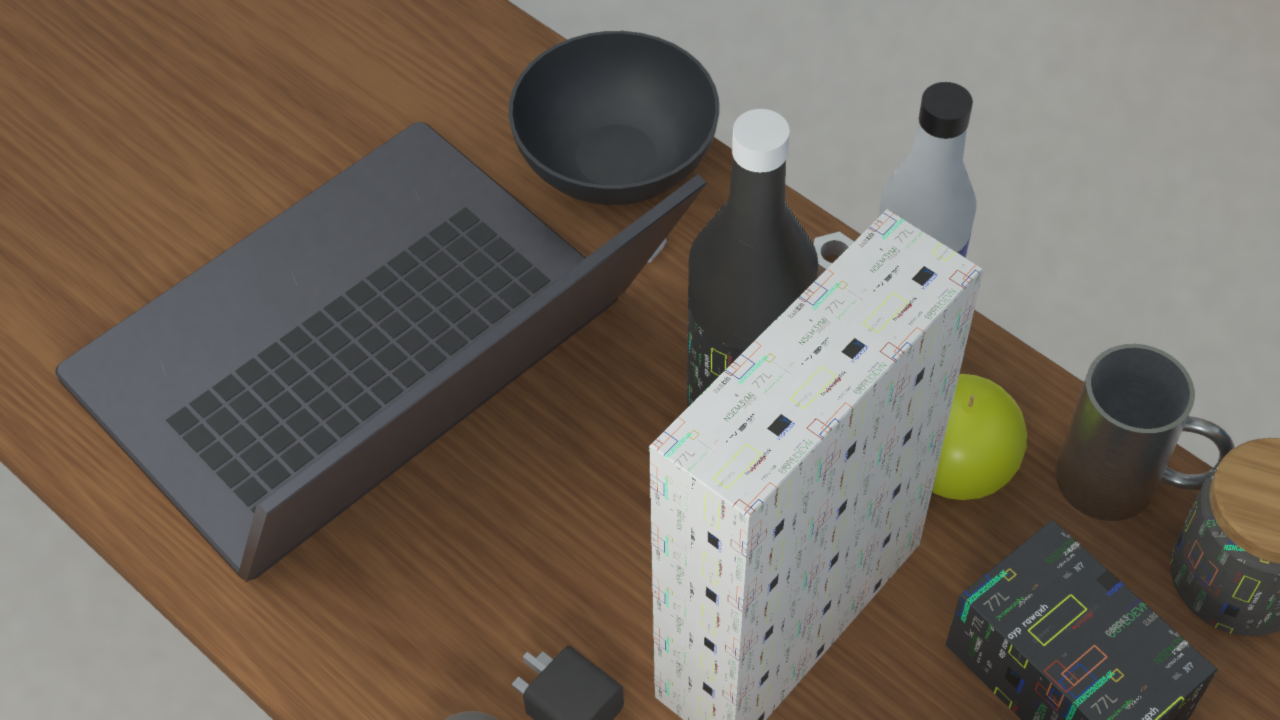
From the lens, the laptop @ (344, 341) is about 124.4 centimetres away.
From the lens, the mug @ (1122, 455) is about 110.6 centimetres away.
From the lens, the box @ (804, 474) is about 87.3 centimetres away.
